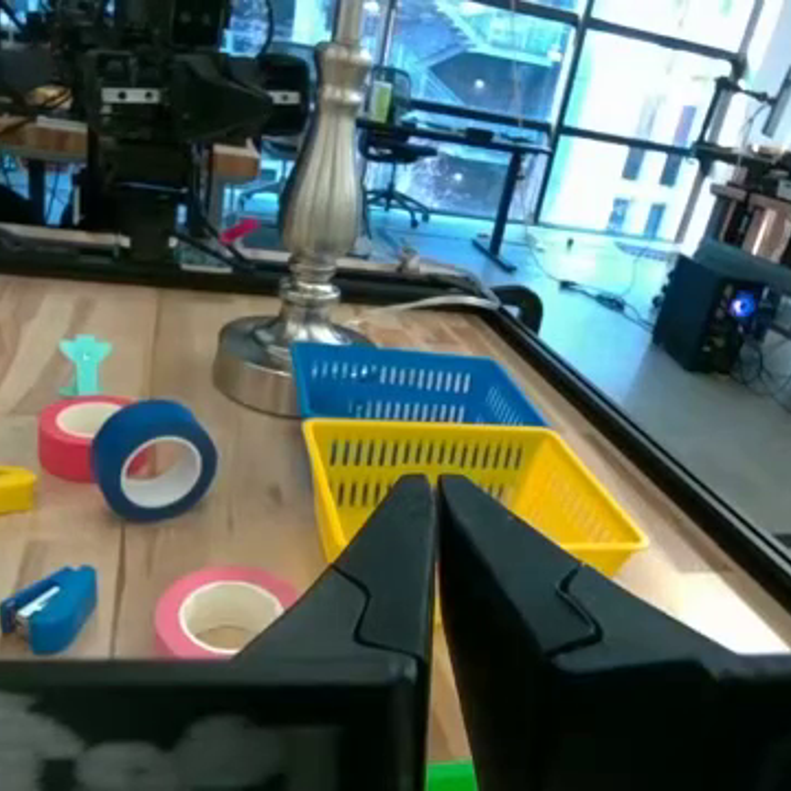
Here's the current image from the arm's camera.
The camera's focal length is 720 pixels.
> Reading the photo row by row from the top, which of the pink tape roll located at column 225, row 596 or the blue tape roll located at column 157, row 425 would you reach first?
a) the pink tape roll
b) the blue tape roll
b) the blue tape roll
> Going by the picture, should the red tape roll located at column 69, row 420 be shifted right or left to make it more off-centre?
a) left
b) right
a) left
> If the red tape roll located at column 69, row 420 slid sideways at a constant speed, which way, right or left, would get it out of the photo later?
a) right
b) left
a) right
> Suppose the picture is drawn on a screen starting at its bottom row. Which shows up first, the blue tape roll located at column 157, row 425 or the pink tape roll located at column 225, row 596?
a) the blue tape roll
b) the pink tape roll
b) the pink tape roll
